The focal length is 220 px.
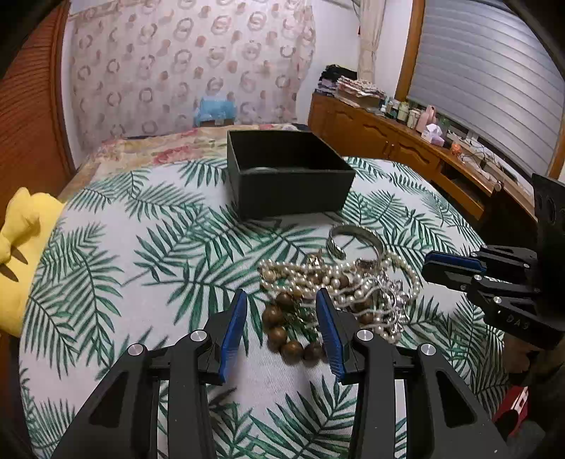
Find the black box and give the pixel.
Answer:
(289,176)

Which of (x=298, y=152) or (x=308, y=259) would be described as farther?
(x=298, y=152)

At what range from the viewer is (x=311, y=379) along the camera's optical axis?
12.7 centimetres

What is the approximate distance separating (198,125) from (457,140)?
2094mm

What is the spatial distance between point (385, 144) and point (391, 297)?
58.30 inches

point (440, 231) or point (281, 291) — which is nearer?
point (281, 291)

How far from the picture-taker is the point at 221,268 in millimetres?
181

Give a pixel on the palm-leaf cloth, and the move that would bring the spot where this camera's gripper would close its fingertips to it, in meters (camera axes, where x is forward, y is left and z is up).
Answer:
(148, 254), offset (0.047, 0.126, 0.022)

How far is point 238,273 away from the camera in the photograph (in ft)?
0.59

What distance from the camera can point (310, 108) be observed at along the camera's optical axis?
199.3cm

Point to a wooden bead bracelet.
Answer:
[282,325]

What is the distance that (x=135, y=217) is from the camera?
20.7 cm

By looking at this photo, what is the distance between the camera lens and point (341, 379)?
6.4 centimetres

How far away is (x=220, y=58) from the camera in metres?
1.34

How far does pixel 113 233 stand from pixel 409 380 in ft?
0.90

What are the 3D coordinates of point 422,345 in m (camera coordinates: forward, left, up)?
(0.064, -0.054, -0.041)

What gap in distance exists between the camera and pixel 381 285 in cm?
16.6

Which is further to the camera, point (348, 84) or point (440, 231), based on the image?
point (348, 84)

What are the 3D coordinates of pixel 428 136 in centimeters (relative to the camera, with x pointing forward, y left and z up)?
(102.1, -91.8, 65.1)

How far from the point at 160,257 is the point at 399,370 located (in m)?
0.20
